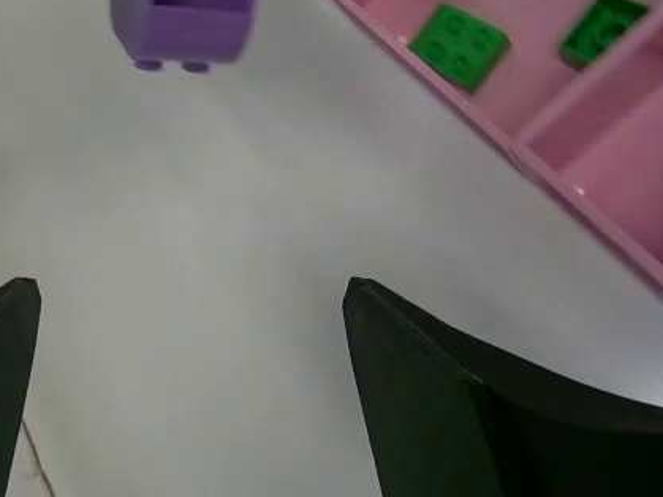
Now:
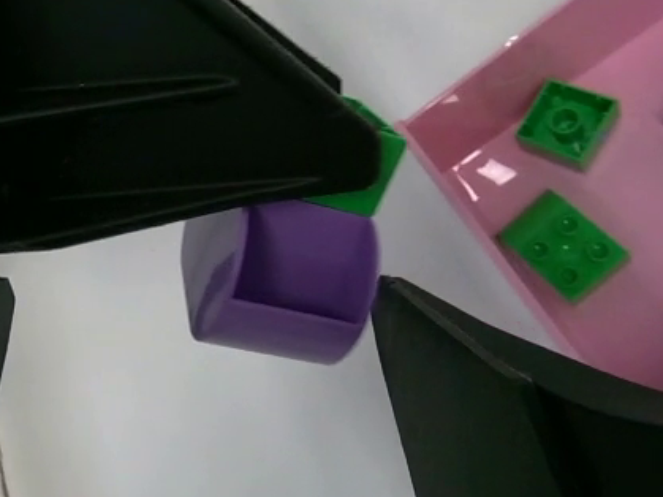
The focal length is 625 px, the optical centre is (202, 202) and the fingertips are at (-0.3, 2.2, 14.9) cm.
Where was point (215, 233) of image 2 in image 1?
out of view
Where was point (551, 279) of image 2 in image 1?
[447, 69]
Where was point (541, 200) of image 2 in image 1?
[434, 13]
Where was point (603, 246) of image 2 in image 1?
[487, 34]
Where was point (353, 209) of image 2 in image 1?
out of view
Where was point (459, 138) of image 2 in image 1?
out of view
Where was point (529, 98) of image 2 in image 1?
out of view
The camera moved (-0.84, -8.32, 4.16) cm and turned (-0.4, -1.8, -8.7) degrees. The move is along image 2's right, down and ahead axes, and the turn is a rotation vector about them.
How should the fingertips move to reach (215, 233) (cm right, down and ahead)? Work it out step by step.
Same point in image 1: out of view, so can't triangulate
Depth ~ 14.6 cm
Right of the camera = (x - centre x) * depth / focal length = (215 - 202) * 14.6 / 625 = 0.3 cm
Down from the camera = (y - centre y) * depth / focal length = (233 - 202) * 14.6 / 625 = 0.7 cm
Offset = (right, down, depth) - fingertips = (0.3, 0.7, 14.6) - (-0.3, 2.2, 14.9) = (0.6, -1.5, -0.3) cm
Between the fingers? maybe
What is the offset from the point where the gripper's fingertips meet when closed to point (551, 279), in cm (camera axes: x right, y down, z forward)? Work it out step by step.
Same point in image 1: (447, 69)
Lens distortion: small
With the camera's turn undone = (447, 69) rotated by (0.4, 1.8, 8.7) degrees = (488, 103)
Disparity in y = 103 - 279 = -176 px
Pixels from centre = 103 - 202 = -99 px
Depth = (focal length * move down - pixels from centre * move ahead) / disparity = (625 * (-8.32) - (-99) * 4.16) / (-176) = (-5200 - (-411.84)) / (-176) = -4788.16 / (-176) = 27.2 cm
Right of the camera = (x - centre x) * depth / focal length = (551 - 202) * 27.2 / 625 = 15.2 cm
Down from the camera = (y - centre y) * depth / focal length = (279 - 202) * 27.2 / 625 = 3.4 cm
Offset = (right, down, depth) - fingertips = (15.2, 3.4, 27.2) - (-0.3, 2.2, 14.9) = (15.5, 1.2, 12.3) cm
Between the fingers? no
